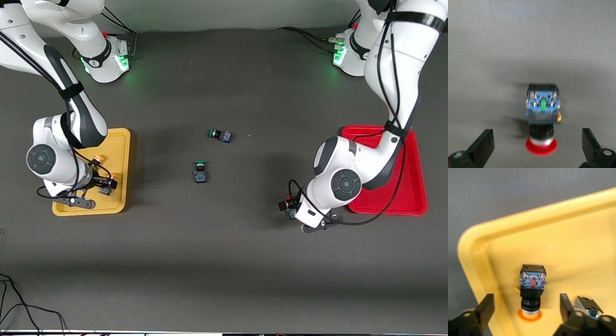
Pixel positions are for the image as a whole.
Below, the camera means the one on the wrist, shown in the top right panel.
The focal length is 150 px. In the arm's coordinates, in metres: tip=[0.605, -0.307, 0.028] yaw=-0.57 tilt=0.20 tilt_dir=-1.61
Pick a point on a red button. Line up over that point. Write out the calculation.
Red button: pixel (541, 119)
Where the gripper would land: (538, 138)
Error right in the picture ~ 0.004 m
Error up in the picture ~ 0.024 m
Picture right, in the arm's axes = (cos(yaw), sin(yaw)) = (cos(-0.57), sin(-0.57)) = (0.842, -0.540)
Picture up, in the arm's axes = (-sin(yaw), cos(yaw)) = (0.540, 0.842)
Move = error right * picture right + error up * picture up = 0.004 * (0.842, -0.540) + 0.024 * (0.540, 0.842) = (0.016, 0.018) m
New position = tip + move = (0.605, -0.307) + (0.016, 0.018) = (0.621, -0.289) m
Distance to move = sqrt(0.016**2 + 0.018**2) = 0.024 m
Already lined up (within 0.02 m)? 0.024 >= 0.02, so no
